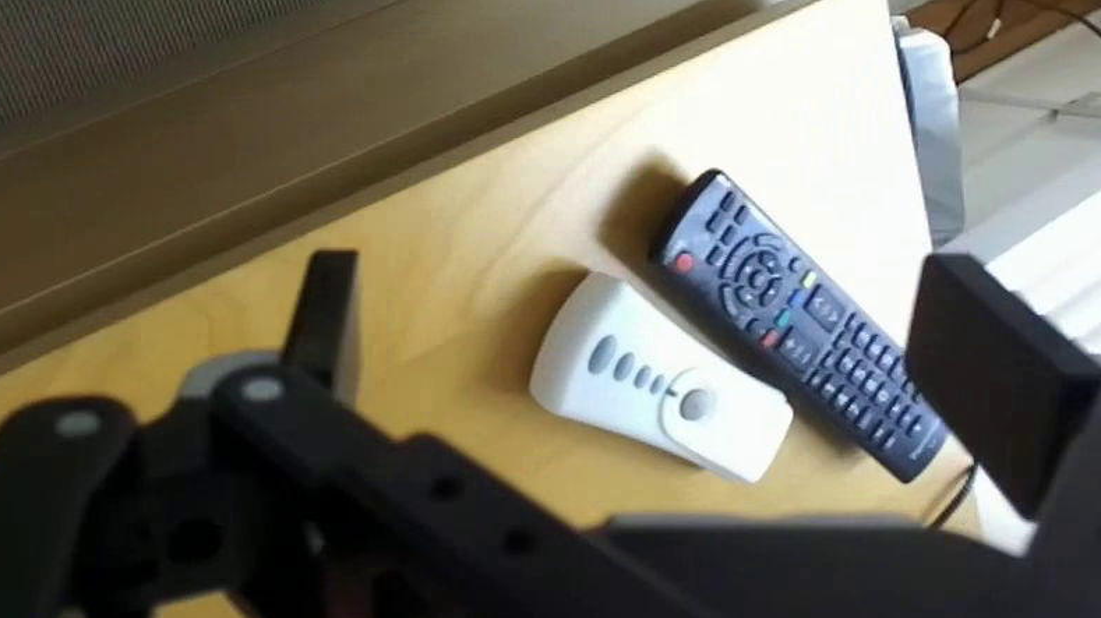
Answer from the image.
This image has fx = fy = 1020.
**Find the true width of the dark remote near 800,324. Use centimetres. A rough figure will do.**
6 centimetres

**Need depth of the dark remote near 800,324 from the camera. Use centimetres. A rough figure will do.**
45 centimetres

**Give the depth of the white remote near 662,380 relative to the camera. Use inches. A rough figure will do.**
16 inches

